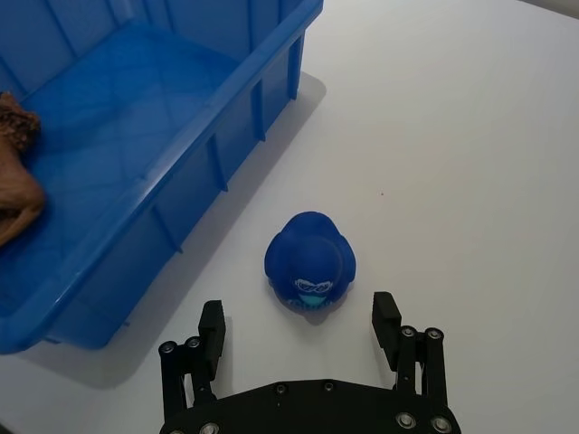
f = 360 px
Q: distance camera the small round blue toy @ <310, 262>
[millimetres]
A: The small round blue toy @ <310, 262> sits about 163mm away.
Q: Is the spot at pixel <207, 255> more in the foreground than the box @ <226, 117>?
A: no
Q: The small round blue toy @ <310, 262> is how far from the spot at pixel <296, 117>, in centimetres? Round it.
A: The distance is about 14cm.
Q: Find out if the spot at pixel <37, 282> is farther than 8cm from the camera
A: yes
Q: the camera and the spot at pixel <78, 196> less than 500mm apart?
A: yes
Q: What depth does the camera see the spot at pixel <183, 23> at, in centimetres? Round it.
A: Maybe 28cm.
